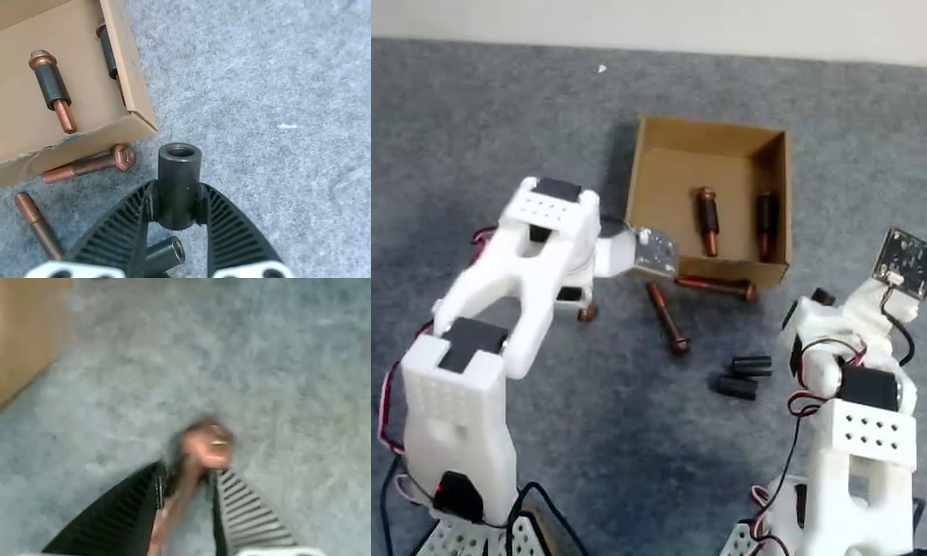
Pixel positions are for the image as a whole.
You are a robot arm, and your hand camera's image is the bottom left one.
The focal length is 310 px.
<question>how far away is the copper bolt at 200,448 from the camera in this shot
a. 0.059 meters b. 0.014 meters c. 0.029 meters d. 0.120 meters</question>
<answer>d</answer>
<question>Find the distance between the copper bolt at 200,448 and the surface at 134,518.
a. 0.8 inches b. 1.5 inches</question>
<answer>b</answer>
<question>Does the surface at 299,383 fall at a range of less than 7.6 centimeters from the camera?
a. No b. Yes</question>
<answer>a</answer>
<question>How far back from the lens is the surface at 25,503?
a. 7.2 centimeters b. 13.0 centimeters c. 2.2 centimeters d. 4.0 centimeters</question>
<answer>b</answer>
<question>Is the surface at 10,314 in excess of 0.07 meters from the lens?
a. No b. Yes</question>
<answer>b</answer>
